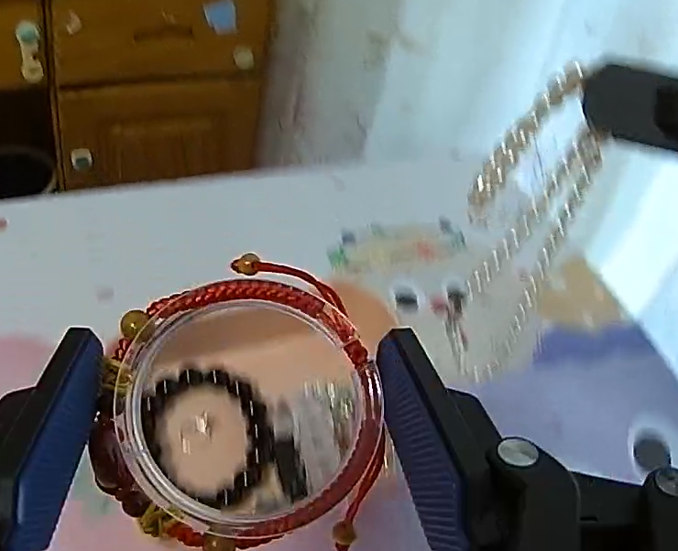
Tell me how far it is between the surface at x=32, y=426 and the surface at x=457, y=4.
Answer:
555 mm
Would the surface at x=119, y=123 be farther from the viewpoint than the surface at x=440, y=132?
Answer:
yep
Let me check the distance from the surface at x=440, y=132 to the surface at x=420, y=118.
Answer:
29 mm
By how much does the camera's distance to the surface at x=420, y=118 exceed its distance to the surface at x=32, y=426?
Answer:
523 mm
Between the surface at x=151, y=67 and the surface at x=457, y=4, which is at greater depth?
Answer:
the surface at x=151, y=67
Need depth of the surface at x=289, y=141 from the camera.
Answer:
871 mm
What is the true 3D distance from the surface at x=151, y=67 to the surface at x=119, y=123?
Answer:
108 mm
